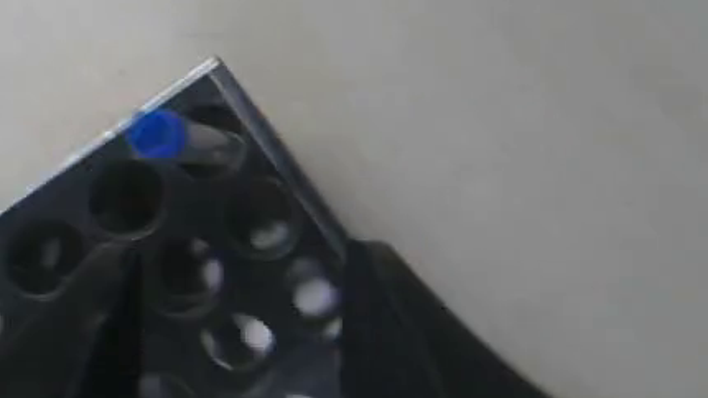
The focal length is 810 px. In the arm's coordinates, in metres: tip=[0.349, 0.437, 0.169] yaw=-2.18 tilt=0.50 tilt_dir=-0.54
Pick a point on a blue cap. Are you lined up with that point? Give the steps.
Blue cap: at (157, 135)
Where the gripper would land: (252, 256)
Gap right in the image ≈ -0.021 m
Gap up in the image ≈ 0.029 m
Image right, in the arm's axes = (cos(yaw), sin(yaw)) = (cos(-2.18), sin(-2.18)) = (-0.572, -0.820)
Image up, in the arm's axes = (-sin(yaw), cos(yaw)) = (0.820, -0.572)
Move = gap right * image right + gap up * image up = -0.021 * (-0.572, -0.820) + 0.029 * (0.820, -0.572) = (0.036, 0.001) m
Target = tip + move = (0.349, 0.437) + (0.036, 0.001) = (0.385, 0.438) m
Distance to move = sqrt(0.036^2 + 0.001^2) = 0.036 m
Lined up (within 0.02 m)? 0.036 >= 0.02, so no
